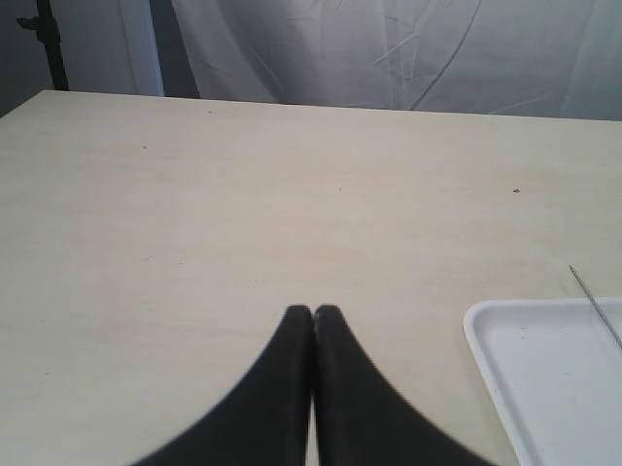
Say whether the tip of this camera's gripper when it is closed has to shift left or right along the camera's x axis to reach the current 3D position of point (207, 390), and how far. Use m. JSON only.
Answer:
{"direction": "left", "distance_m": 0.058}

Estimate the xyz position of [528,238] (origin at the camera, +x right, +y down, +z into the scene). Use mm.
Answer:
(177, 22, 389)

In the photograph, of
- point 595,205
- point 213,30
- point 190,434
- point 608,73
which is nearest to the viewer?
point 190,434

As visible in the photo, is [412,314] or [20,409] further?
[412,314]

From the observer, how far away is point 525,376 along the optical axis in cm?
28.2

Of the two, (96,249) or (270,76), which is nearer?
(96,249)

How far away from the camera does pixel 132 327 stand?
0.301m

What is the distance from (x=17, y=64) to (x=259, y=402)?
2.797ft

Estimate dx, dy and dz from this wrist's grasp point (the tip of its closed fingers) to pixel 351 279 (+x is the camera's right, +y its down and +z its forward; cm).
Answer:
(2.8, 1.7, 22.4)

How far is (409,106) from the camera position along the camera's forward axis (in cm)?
70.1

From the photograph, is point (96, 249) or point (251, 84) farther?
point (251, 84)

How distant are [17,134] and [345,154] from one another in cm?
34.8

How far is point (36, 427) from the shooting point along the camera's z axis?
0.247 metres

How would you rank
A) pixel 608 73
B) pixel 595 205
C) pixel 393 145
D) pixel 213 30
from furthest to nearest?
1. pixel 213 30
2. pixel 608 73
3. pixel 393 145
4. pixel 595 205

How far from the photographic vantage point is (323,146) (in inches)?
20.05

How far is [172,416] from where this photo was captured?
0.254m

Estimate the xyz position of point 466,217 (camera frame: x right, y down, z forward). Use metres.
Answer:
(0.134, 0.006, 0.409)

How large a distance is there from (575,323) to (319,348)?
28.4cm

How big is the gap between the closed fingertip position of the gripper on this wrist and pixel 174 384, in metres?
0.181

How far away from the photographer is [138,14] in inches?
32.53

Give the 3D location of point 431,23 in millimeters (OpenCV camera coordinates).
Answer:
(159, -246, 632)

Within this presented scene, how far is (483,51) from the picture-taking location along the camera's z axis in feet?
2.118

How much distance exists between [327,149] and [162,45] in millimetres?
493

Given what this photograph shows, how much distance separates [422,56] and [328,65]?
130 mm

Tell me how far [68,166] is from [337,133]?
0.276m

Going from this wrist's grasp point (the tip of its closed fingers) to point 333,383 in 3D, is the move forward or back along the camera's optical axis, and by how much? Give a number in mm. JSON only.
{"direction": "back", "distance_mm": 39}

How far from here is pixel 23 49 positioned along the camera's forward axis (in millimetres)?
738
